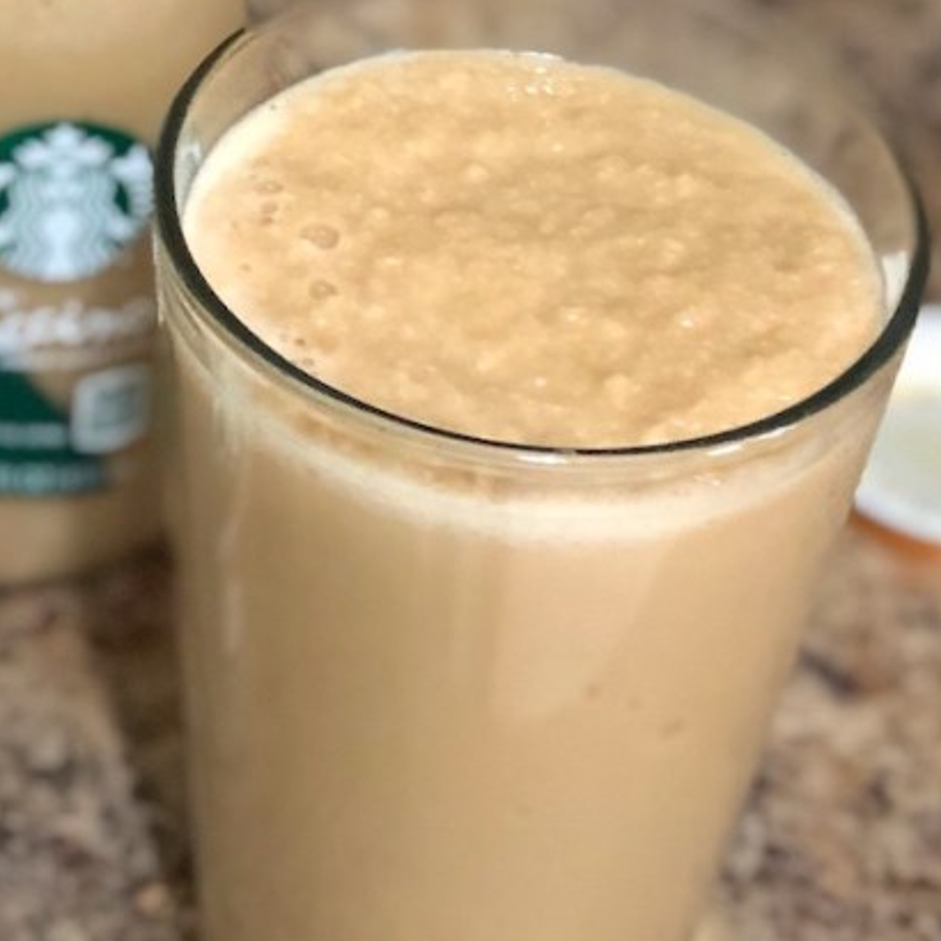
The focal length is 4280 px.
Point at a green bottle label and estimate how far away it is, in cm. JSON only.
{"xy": [42, 301], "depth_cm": 60.1}
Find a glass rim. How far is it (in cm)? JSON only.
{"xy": [508, 446], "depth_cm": 47.8}
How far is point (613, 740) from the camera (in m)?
0.512
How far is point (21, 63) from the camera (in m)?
0.585
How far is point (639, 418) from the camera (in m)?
0.492
